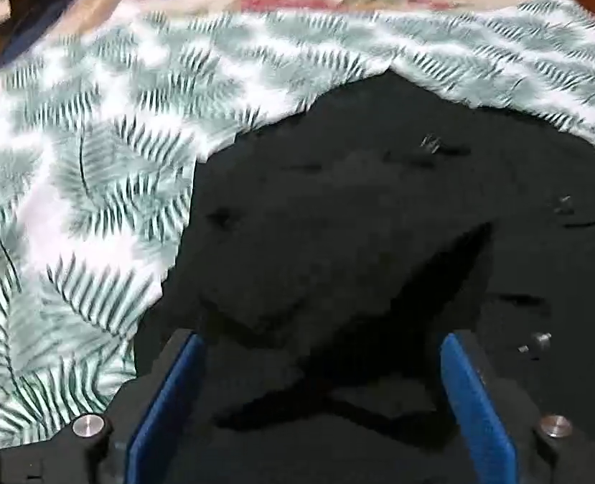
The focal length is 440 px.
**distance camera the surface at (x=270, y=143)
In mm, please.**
385 mm

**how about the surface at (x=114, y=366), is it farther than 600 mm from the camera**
no

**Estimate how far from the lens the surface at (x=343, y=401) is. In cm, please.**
22.1 cm

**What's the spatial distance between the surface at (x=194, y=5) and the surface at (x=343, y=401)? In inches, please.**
32.8 in

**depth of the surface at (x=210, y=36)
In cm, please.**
62.2 cm

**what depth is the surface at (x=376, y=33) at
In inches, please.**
25.1 in

